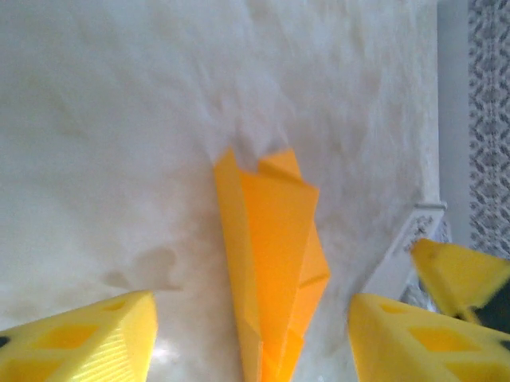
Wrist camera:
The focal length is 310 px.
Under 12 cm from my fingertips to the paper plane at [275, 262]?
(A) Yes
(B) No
(A)

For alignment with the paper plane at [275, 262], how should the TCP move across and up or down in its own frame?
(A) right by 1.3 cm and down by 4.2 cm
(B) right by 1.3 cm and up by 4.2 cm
(A)

